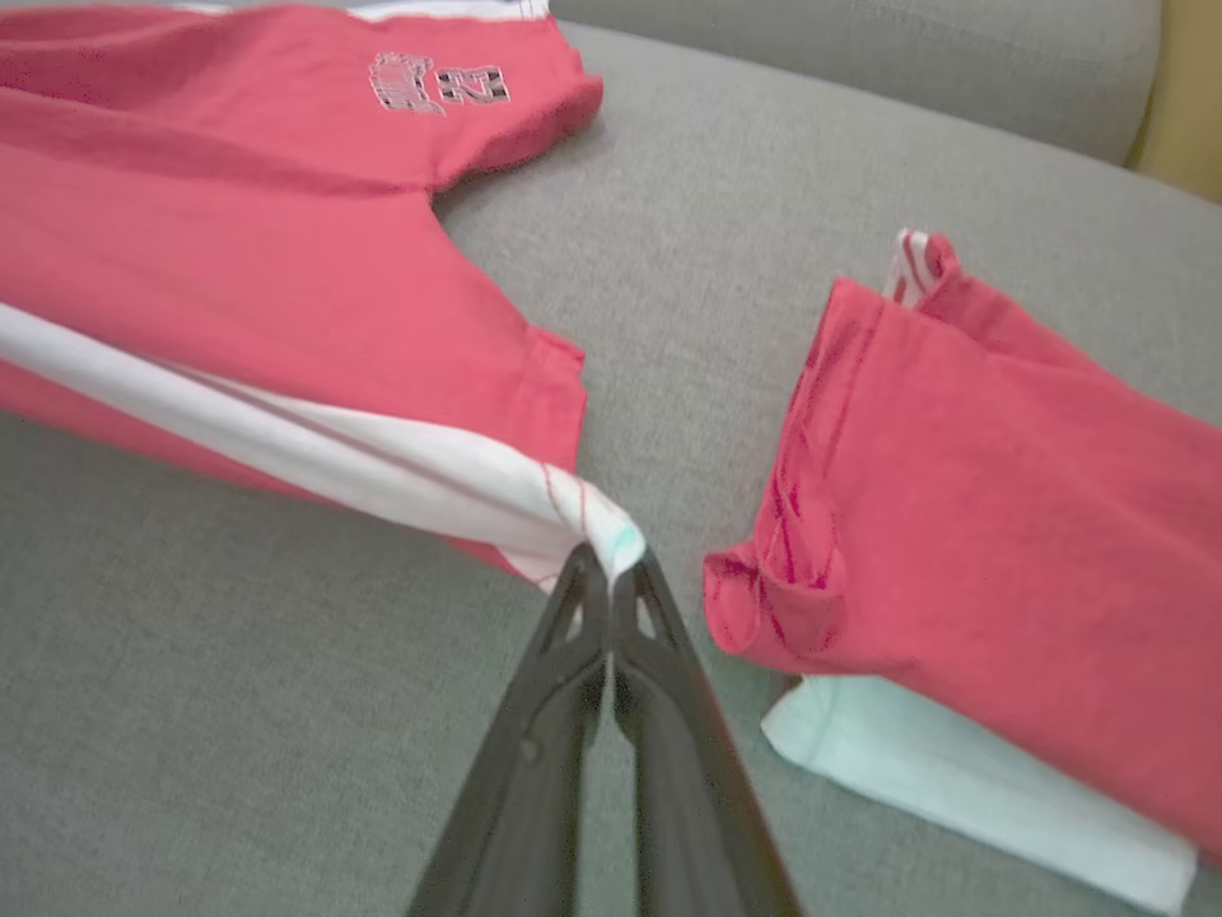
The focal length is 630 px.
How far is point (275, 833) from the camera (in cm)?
19.0
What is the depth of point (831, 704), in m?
0.198
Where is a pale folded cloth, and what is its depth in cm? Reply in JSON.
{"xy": [970, 790], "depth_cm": 19.0}
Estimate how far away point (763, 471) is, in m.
0.235
